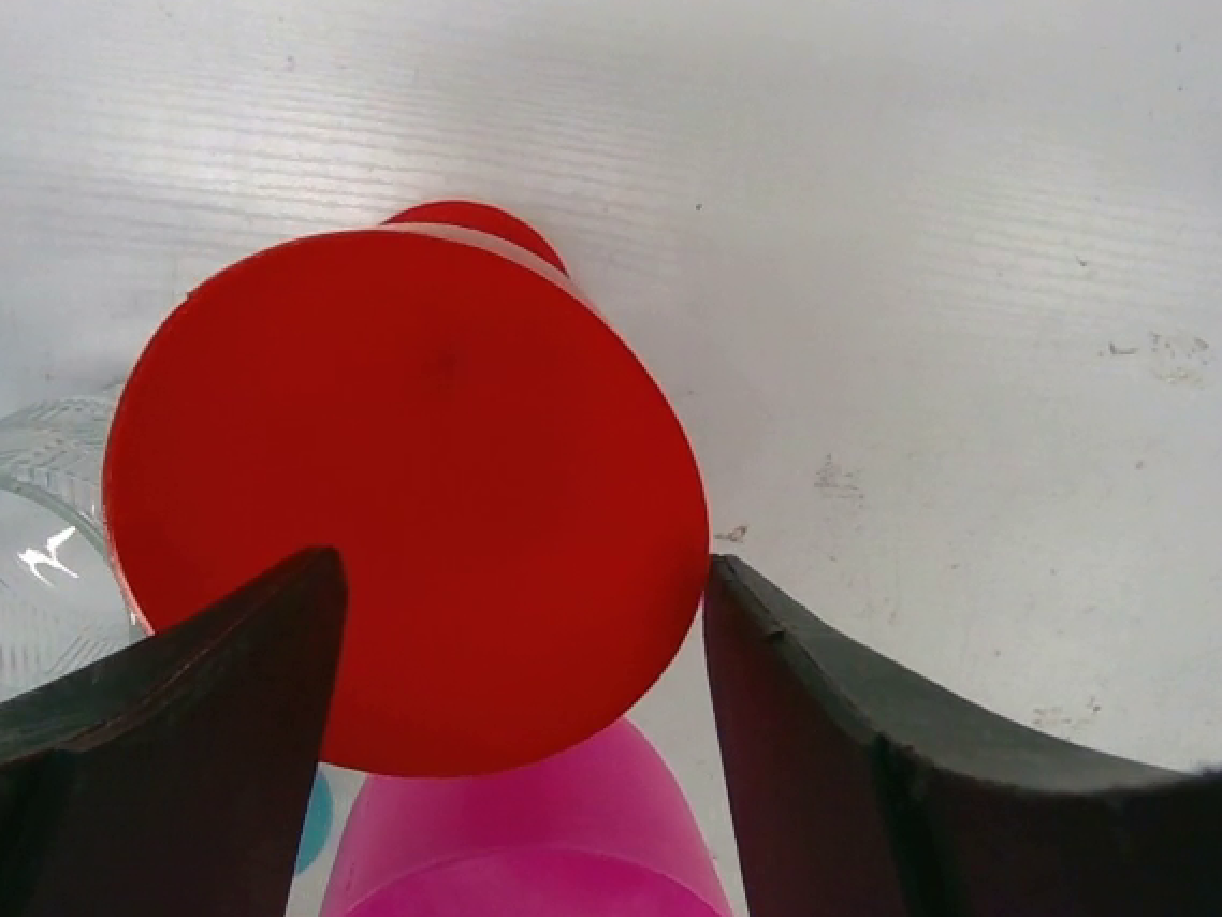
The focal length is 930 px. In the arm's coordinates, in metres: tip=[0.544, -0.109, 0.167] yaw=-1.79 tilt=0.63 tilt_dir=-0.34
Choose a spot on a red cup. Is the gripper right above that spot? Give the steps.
Red cup: at (396, 409)
Going straight down, the gripper lands at: (521, 570)
Error right in the picture ≈ -0.018 m
Error up in the picture ≈ 0.028 m
Picture right, in the arm's axes = (cos(yaw), sin(yaw)) = (cos(-1.79), sin(-1.79)) = (-0.217, -0.976)
Picture up, in the arm's axes = (-sin(yaw), cos(yaw)) = (0.976, -0.217)
Move = error right * picture right + error up * picture up = -0.018 * (-0.217, -0.976) + 0.028 * (0.976, -0.217) = (0.031, 0.011) m
New position = tip + move = (0.544, -0.109) + (0.031, 0.011) = (0.575, -0.098) m
Distance to move = sqrt(0.031^2 + 0.011^2) = 0.033 m
Lined up (within 0.02 m)? 0.033 >= 0.02, so no
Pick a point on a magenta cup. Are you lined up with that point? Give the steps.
Magenta cup: at (529, 866)
Going straight down, the gripper lands at: (521, 570)
Error right in the picture ≈ 0.000 m
Error up in the picture ≈ -0.047 m
Picture right, in the arm's axes = (cos(yaw), sin(yaw)) = (cos(-1.79), sin(-1.79)) = (-0.217, -0.976)
Picture up, in the arm's axes = (-sin(yaw), cos(yaw)) = (0.976, -0.217)
Move = error right * picture right + error up * picture up = 0.000 * (-0.217, -0.976) + (-0.047) * (0.976, -0.217) = (-0.046, 0.010) m
New position = tip + move = (0.544, -0.109) + (-0.046, 0.010) = (0.498, -0.099) m
Distance to move = sqrt((-0.046)^2 + 0.010^2) = 0.047 m
Lined up (within 0.02 m)? 0.047 >= 0.02, so no
